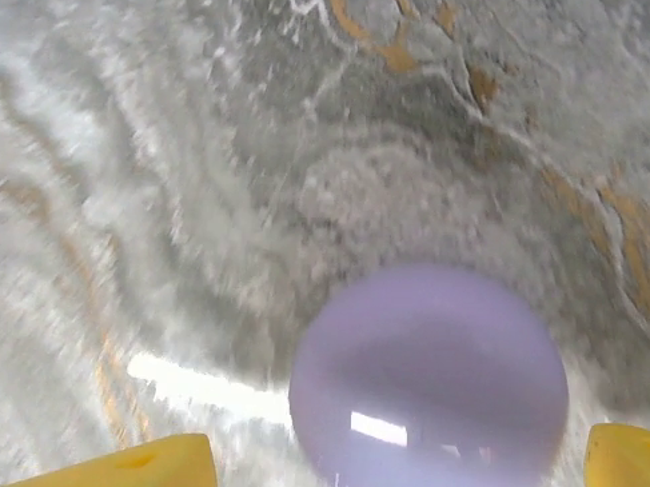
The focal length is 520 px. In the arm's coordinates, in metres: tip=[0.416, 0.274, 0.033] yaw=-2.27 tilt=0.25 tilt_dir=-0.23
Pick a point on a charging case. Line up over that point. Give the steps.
Charging case: pixel (429, 395)
Going straight down, the gripper lands at: (398, 452)
Error right in the image ≈ 0.005 m
Error up in the image ≈ 0.012 m
Image right, in the arm's axes = (cos(yaw), sin(yaw)) = (cos(-2.27), sin(-2.27)) = (-0.644, -0.765)
Image up, in the arm's axes = (-sin(yaw), cos(yaw)) = (0.765, -0.644)
Move = error right * image right + error up * image up = 0.005 * (-0.644, -0.765) + 0.012 * (0.765, -0.644) = (0.006, -0.012) m
New position = tip + move = (0.416, 0.274) + (0.006, -0.012) = (0.422, 0.262) m
Distance to move = sqrt(0.006^2 + (-0.012)^2) = 0.013 m
Lined up before the move (within 0.02 m)? 0.013 < 0.02, so yes
